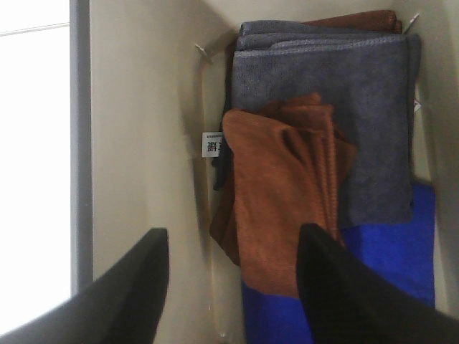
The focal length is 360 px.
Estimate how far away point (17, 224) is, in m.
0.414
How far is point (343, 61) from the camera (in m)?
0.318
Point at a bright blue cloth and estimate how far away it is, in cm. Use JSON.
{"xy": [387, 264], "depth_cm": 30.8}
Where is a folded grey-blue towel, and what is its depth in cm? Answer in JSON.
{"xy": [358, 92], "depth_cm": 31.5}
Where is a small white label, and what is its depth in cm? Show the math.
Position in the image: (210, 145)
Edges: (212, 132), (212, 157)
Size in pixels = 157 - 132 = 25 px
Actual size: about 2.5 cm
Distance = focal length * actual size / size in pixels = 360 * 2.5 / 25 = 36.0 cm
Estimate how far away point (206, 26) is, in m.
0.335
